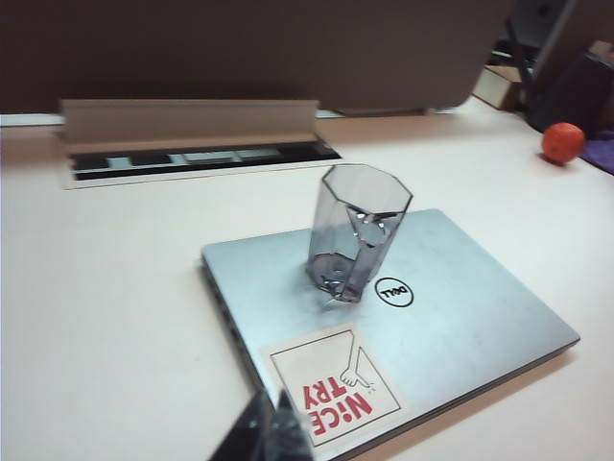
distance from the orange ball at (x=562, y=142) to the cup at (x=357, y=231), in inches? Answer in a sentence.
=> The segment joining the orange ball at (x=562, y=142) and the cup at (x=357, y=231) has a length of 26.9 inches.
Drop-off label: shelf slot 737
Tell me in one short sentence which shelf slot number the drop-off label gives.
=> The drop-off label gives shelf slot 737.
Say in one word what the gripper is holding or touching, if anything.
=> Nothing
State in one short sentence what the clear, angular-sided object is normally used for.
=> It is normally used for drinking.
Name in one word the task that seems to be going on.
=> Grasping
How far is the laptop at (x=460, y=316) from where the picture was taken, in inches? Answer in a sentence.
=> As far as I can tell, the laptop at (x=460, y=316) is 16.8 inches from the camera.
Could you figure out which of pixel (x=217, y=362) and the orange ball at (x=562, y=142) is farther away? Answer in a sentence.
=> As for pixel (x=217, y=362) and the orange ball at (x=562, y=142), the farther away is the orange ball at (x=562, y=142).
